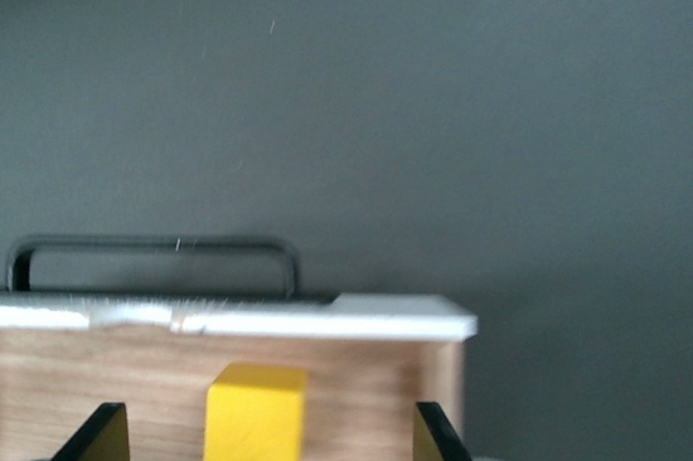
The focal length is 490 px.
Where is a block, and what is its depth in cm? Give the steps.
Pixel: (255, 422)
Opposite edges: (206, 420), (304, 428)
Span in pixels = √((304 - 206)² + (428 - 420)²) = 98 px
Actual span ≈ 4.9 cm
Depth = focal length · actual span / span in pixels = 490 · 4.9 / 98 = 24.5 cm
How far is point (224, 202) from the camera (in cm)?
41.1
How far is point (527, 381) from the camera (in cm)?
40.5
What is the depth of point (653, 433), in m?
0.402
